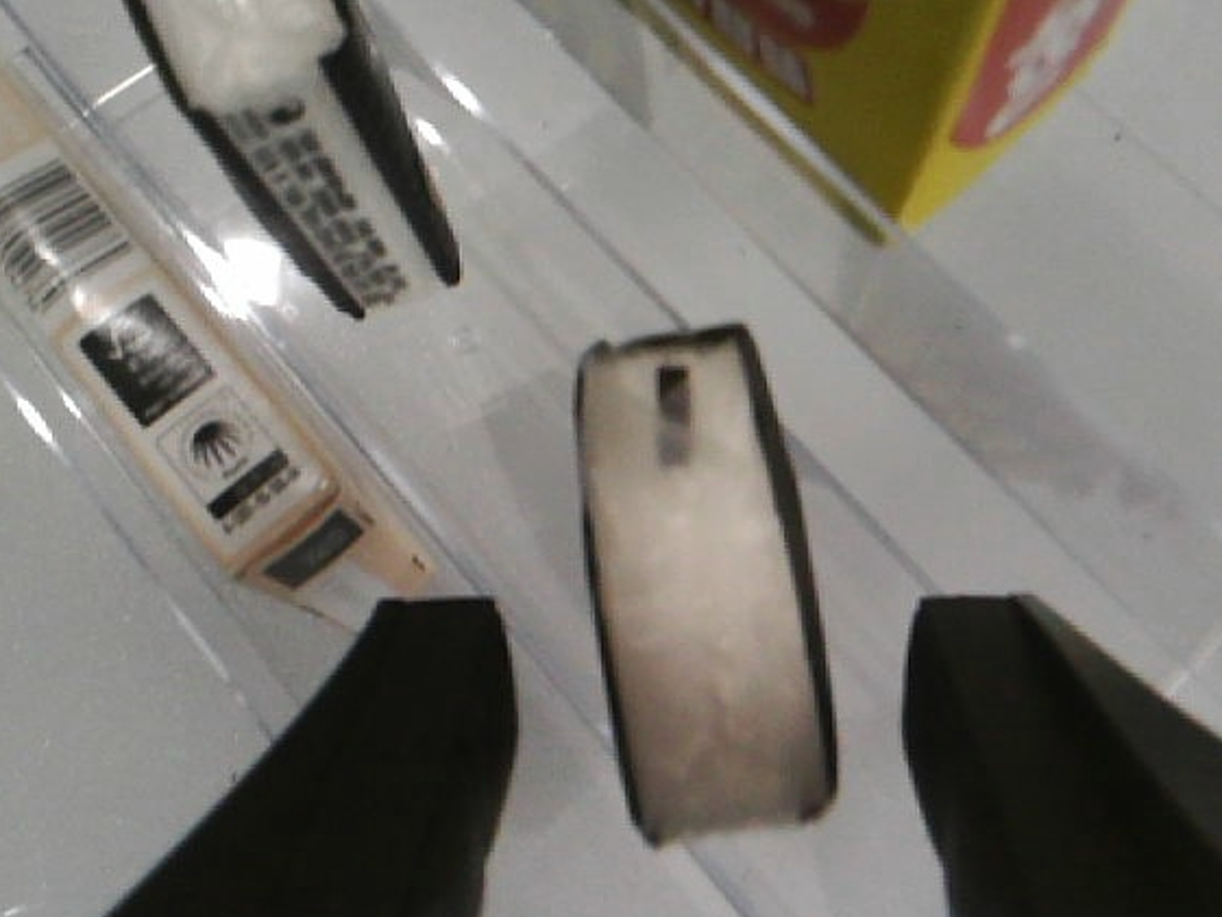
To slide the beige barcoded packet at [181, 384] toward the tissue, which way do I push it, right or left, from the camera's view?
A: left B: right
B
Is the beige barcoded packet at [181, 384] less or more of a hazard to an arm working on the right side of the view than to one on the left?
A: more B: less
B
